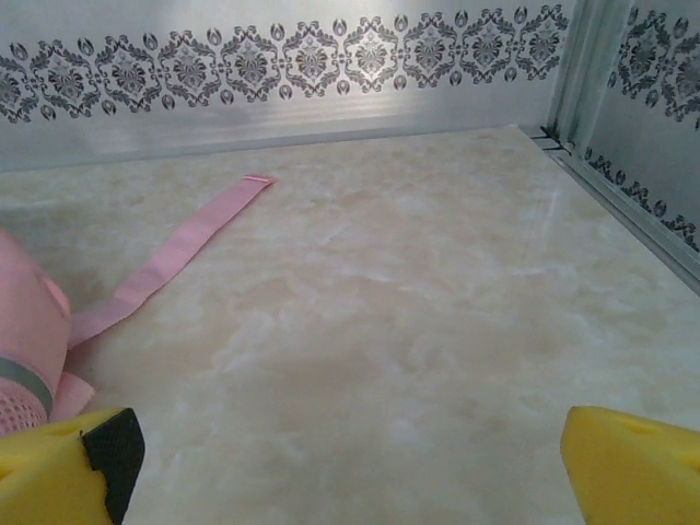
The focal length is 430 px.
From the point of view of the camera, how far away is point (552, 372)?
21.4 centimetres

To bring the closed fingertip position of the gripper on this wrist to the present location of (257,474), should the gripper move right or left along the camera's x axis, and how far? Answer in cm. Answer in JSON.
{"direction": "left", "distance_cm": 4.0}

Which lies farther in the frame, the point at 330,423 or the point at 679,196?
the point at 679,196

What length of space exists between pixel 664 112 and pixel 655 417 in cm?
29.9

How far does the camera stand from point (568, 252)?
28.8 cm

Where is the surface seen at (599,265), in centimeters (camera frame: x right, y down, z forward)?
(16.1, -0.1, 27.5)

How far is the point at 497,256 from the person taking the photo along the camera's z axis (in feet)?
0.94

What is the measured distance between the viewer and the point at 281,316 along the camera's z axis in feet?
0.83

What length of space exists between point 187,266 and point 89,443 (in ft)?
0.75

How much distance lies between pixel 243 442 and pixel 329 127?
0.36m

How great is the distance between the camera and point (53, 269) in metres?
0.30

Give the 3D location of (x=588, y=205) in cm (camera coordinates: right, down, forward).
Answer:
(18.5, -4.8, 33.0)

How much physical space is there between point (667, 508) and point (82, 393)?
0.764ft

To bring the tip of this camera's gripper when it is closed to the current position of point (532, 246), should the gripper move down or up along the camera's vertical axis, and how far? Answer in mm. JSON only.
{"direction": "up", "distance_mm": 49}

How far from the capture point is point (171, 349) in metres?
0.24

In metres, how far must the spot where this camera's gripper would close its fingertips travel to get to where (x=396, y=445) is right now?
0.11

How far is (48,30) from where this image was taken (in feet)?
1.27

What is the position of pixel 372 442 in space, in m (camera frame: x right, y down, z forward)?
(0.010, 0.077, 0.189)

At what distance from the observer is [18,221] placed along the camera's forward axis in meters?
0.35

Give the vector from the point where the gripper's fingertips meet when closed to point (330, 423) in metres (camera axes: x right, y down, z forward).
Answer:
(-0.010, 0.037, 0.104)

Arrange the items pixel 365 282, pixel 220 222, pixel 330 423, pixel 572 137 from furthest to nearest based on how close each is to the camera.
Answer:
pixel 572 137 → pixel 220 222 → pixel 365 282 → pixel 330 423

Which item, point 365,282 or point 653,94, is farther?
point 653,94

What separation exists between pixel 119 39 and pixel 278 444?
1.312 feet

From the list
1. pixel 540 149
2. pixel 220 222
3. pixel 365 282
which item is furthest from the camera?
pixel 540 149

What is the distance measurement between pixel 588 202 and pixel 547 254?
8.3cm

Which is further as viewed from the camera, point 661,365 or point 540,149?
point 540,149

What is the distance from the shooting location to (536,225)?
0.31 meters
